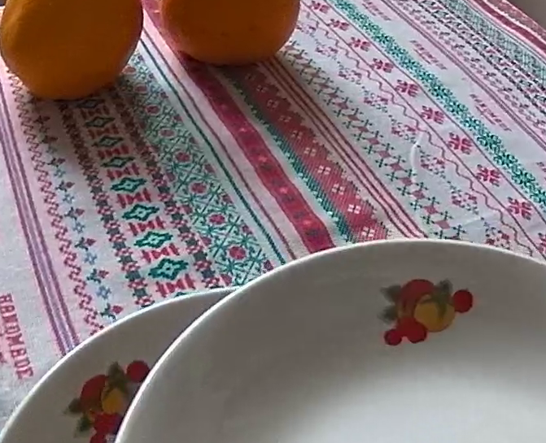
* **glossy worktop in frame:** no
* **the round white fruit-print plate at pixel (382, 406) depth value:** 6.4 inches
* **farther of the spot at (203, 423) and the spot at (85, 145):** the spot at (85, 145)
